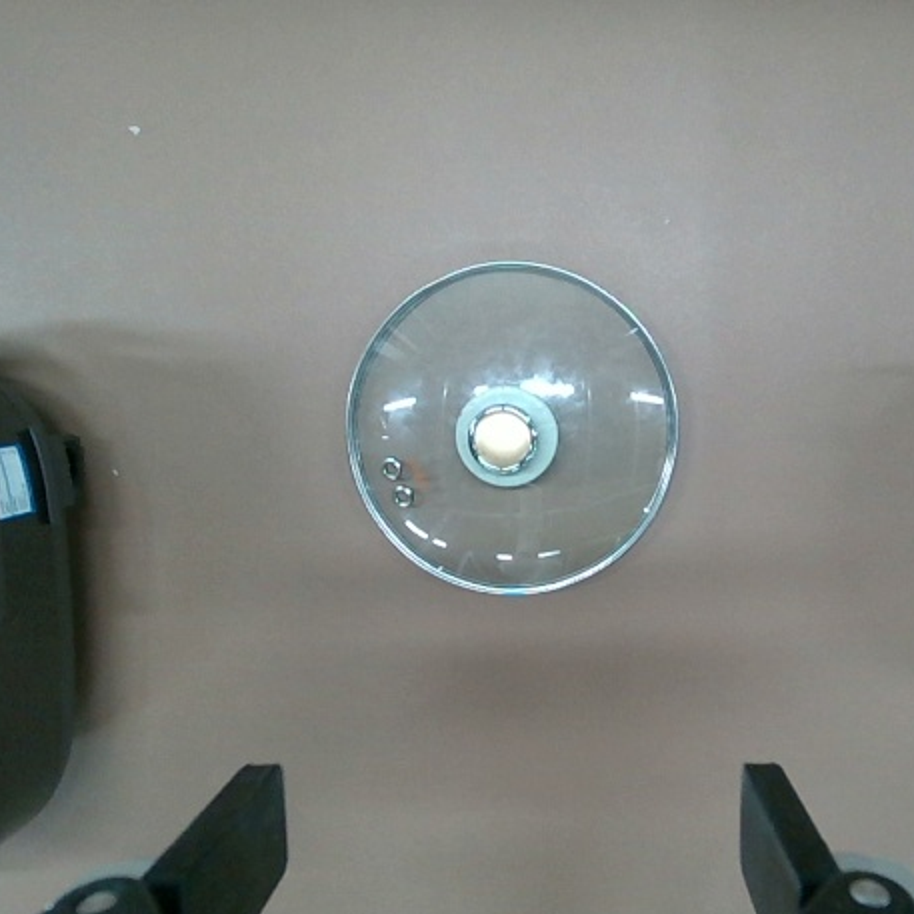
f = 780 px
The range from the camera to the lid seen at (511, 419) is 50.8 centimetres.
The up/down move of the end effector in its own frame that lines it up with the lid seen at (511, 419) is 7.7 centimetres up.
To grasp the lid seen at (511, 419), the jaws have to slide left.
